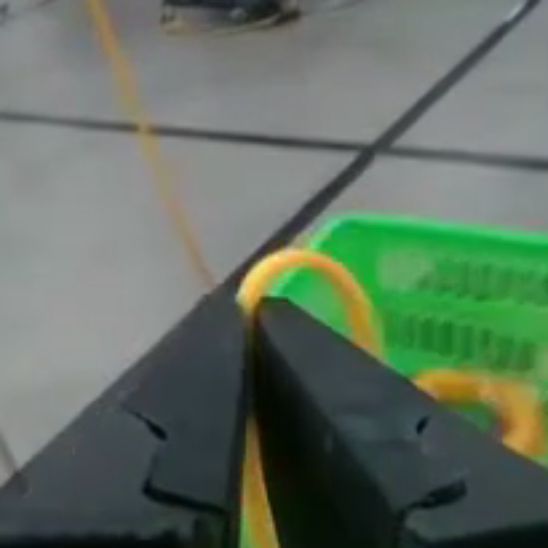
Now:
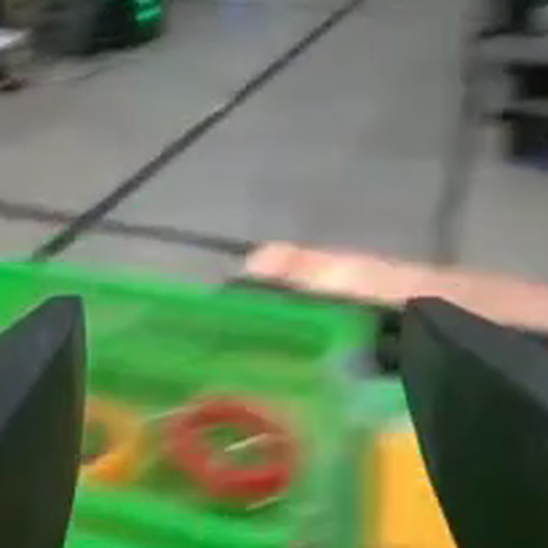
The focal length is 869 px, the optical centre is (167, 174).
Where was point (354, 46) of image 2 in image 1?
out of view
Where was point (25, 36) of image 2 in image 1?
out of view
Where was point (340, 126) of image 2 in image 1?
out of view
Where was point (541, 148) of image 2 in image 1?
out of view
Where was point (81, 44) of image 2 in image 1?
out of view
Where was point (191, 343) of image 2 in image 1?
out of view
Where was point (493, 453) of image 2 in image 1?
on the gripper
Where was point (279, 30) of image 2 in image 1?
out of view
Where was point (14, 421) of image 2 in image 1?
on the gripper
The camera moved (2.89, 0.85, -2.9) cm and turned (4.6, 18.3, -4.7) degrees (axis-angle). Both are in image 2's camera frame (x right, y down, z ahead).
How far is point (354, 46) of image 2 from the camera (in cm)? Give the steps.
Same point in image 1: out of view, so can't triangulate
Estimated depth ≈ 473.6 cm
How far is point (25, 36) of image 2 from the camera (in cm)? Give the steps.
Same point in image 1: out of view, so can't triangulate
Estimated depth ≈ 449.1 cm
